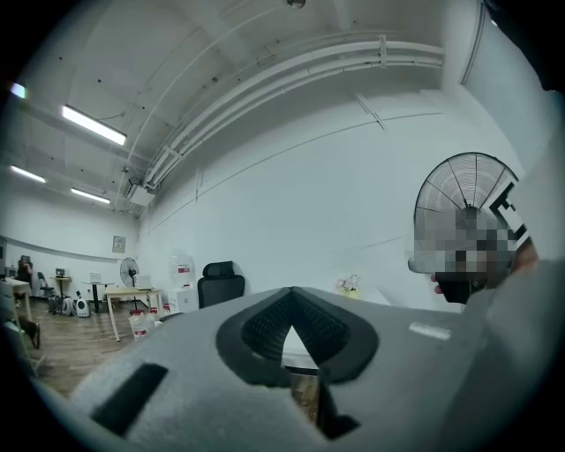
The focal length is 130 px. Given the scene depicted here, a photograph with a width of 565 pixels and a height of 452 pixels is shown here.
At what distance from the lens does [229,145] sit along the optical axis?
5.605 ft

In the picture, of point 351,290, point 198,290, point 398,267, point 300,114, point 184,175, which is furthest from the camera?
point 184,175

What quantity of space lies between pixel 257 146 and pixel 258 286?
1538mm

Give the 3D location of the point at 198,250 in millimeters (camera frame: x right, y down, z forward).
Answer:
(-1128, 342, 1547)

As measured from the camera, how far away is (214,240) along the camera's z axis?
1.447 metres

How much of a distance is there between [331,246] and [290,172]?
76.7cm

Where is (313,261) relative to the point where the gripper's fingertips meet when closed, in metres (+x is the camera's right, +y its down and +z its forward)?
(0.215, 0.234, 0.871)

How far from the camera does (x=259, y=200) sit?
4.221 feet

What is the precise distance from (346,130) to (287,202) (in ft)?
3.036

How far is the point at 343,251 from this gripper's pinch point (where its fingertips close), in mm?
918

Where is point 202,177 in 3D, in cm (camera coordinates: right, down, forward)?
(-127.4, -72.2, 182.1)

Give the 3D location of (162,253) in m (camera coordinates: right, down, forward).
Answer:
(-2.368, 0.578, 2.029)

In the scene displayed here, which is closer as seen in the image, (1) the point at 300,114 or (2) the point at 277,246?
(2) the point at 277,246

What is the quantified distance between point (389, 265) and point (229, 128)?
8.889ft

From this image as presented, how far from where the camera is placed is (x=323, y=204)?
1.035 meters

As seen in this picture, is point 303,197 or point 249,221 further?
point 249,221

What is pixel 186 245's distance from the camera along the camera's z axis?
1.682 metres

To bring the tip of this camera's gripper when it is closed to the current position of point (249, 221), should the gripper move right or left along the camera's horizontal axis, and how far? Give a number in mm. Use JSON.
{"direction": "left", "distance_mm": 355}

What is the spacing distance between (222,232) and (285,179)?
35.03 inches

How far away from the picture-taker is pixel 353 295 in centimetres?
66.0

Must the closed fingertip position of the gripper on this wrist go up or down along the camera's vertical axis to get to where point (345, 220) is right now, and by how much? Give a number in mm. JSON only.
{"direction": "up", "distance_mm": 83}

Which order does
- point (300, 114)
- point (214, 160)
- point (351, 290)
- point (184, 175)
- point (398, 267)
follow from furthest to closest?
point (184, 175), point (214, 160), point (300, 114), point (398, 267), point (351, 290)

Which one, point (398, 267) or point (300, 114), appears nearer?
point (398, 267)

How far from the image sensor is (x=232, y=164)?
1578 mm

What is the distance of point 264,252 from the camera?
115.9 cm

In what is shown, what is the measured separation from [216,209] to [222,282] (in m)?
0.865

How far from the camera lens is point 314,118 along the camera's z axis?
4.045 ft
